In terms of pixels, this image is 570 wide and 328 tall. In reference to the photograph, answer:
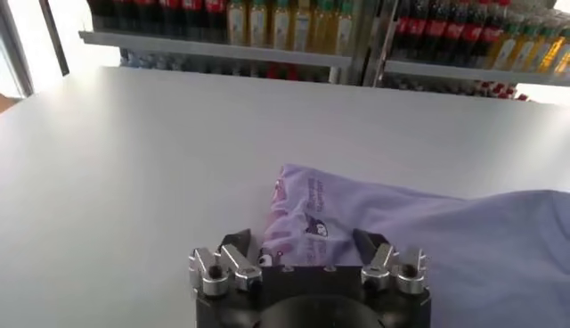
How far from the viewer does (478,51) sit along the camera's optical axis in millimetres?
1084

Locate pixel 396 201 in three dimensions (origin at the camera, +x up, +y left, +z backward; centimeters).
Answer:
(-3.1, -10.4, -27.3)

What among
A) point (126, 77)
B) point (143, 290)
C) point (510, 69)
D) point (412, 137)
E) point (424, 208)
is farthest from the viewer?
point (510, 69)

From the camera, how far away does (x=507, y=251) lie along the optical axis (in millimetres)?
228

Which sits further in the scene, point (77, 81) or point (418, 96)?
point (418, 96)

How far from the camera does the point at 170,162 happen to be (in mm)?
307

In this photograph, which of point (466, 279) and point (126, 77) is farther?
point (126, 77)

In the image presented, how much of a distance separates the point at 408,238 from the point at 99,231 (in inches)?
10.07

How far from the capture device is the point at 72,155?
0.974 feet

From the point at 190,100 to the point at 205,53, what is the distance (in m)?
0.63

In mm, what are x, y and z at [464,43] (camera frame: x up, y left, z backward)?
(455, -651, -1057)

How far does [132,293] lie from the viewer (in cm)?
18.9

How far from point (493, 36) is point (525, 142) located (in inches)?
32.54

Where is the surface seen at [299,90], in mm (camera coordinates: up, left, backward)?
(137, -26, -514)

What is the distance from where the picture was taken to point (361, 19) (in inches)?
37.99

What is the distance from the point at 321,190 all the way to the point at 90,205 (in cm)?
20.0

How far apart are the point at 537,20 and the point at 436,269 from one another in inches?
49.73

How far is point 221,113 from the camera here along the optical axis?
0.41 meters

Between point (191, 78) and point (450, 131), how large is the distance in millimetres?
427

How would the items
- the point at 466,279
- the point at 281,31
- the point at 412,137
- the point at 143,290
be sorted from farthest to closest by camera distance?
the point at 281,31, the point at 412,137, the point at 466,279, the point at 143,290

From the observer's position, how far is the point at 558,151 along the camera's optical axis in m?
0.44

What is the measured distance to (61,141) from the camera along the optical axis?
1.032ft

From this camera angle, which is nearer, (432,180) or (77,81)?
(432,180)
